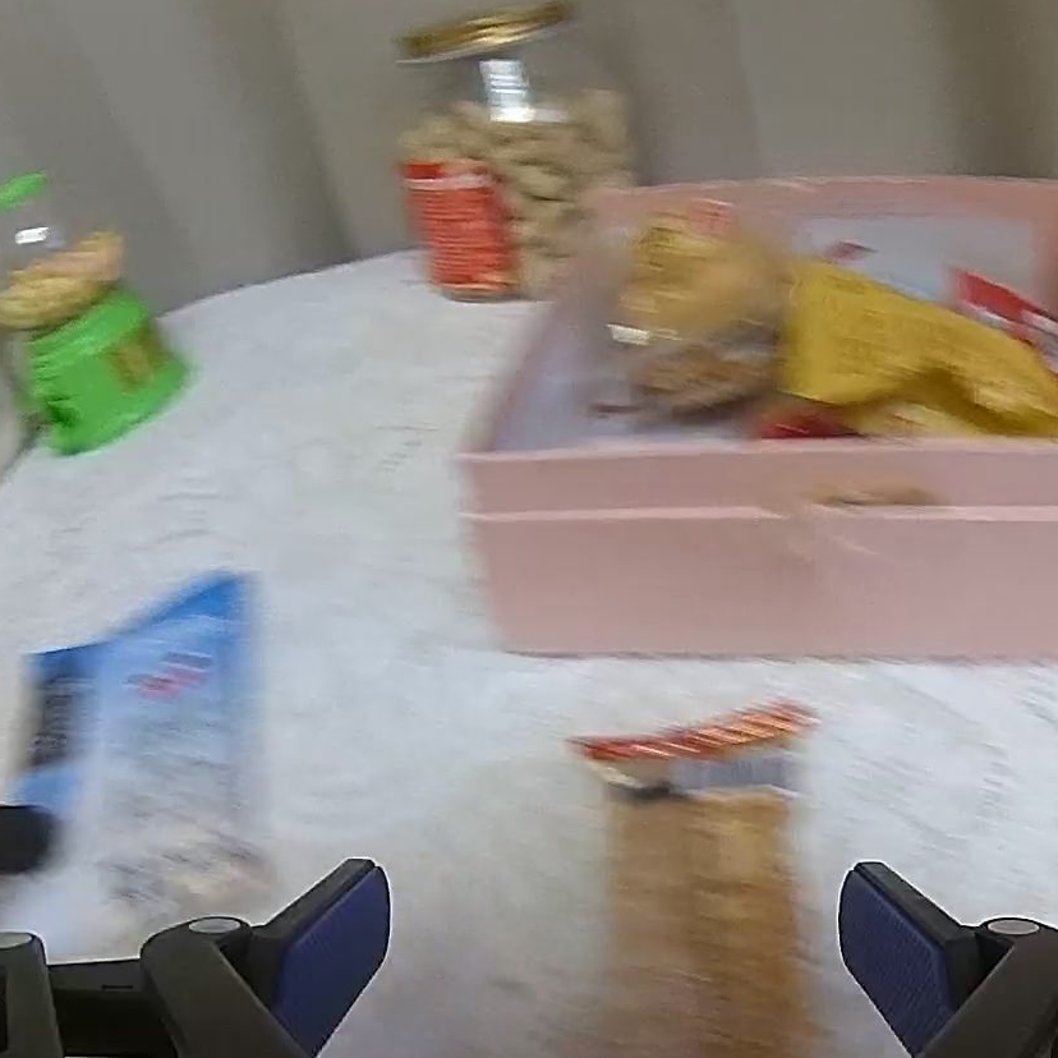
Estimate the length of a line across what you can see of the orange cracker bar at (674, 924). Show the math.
Physical span ≈ 4.4 cm
Opposite edges: (607, 927), (800, 919)
Span in the image = √((800 − 607)² + (927 − 919)²) = 193 px
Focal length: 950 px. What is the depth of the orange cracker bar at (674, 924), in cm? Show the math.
Distance = focal length × physical span ÷ span in the image = 950 × 4.4 ÷ 193 = 21.7 cm
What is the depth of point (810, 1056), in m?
0.18
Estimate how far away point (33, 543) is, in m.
0.39
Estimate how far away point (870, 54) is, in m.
0.43
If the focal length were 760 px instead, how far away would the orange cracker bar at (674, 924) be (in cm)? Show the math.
Distance = focal length × physical span ÷ span in the image = 760 × 4.4 ÷ 193 = 17.3 cm
